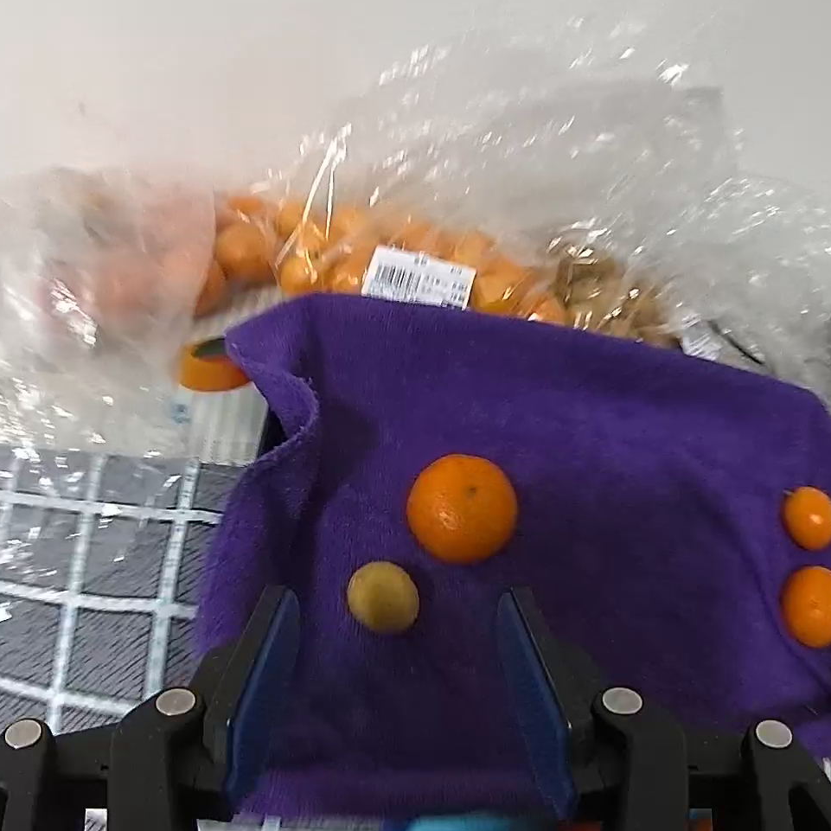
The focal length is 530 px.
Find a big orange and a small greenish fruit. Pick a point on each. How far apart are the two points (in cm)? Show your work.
Big orange: at (462, 509), depth ~ 18.9 cm
Small greenish fruit: at (382, 598), depth ~ 17.4 cm
Difference in the image plane ~ 4.0 cm
Depth difference = 18.9 - 17.4 = 1.5 cm
Straight-line distance = sqrt(difference in the image plane**2 + depth difference**2) = sqrt(4.0**2 + 1.5**2) = 4.3 cm
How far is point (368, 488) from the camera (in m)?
0.22
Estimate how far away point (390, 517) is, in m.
0.21
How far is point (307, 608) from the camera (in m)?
0.19
